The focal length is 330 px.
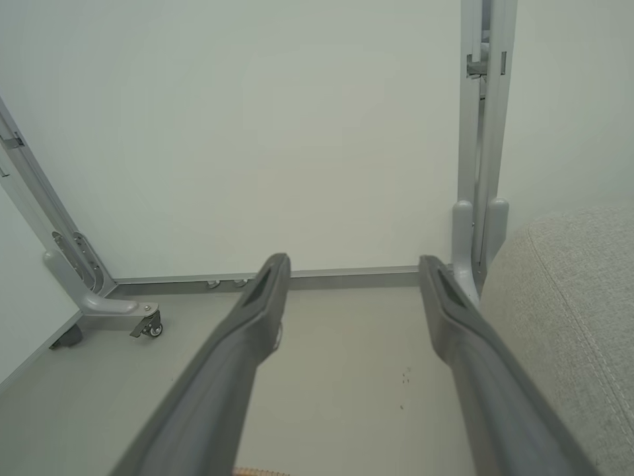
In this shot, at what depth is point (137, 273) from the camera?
0.93 m

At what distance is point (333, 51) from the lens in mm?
550

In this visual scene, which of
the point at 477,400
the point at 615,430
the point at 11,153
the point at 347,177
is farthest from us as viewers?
the point at 11,153

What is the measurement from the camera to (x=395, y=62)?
0.54 metres

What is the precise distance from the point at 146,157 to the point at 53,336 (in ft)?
1.57

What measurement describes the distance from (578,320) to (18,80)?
102.7 centimetres

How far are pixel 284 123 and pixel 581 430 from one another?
60.7 centimetres

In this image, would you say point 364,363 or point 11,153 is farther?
point 11,153

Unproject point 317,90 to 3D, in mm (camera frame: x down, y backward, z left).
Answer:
(-268, -589, -1)

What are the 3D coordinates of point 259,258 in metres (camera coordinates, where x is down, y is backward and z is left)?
(0.050, -0.818, 0.142)

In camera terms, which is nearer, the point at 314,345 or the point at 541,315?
the point at 541,315

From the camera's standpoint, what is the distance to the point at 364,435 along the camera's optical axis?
1.712 ft

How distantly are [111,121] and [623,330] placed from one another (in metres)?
0.88

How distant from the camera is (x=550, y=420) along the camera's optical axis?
5.5 cm

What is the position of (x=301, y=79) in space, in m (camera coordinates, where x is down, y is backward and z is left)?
(-0.287, -0.583, 0.027)

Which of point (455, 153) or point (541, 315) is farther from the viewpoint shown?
point (455, 153)

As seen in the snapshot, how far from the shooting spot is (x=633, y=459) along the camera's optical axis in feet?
0.54

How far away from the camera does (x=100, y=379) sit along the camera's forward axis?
0.75m

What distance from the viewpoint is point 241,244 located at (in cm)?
80.8

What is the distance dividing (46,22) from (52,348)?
2.517ft

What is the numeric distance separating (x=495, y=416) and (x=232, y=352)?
0.186ft

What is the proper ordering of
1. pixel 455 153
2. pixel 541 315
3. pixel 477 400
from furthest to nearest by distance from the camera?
pixel 455 153
pixel 541 315
pixel 477 400

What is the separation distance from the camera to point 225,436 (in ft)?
0.21
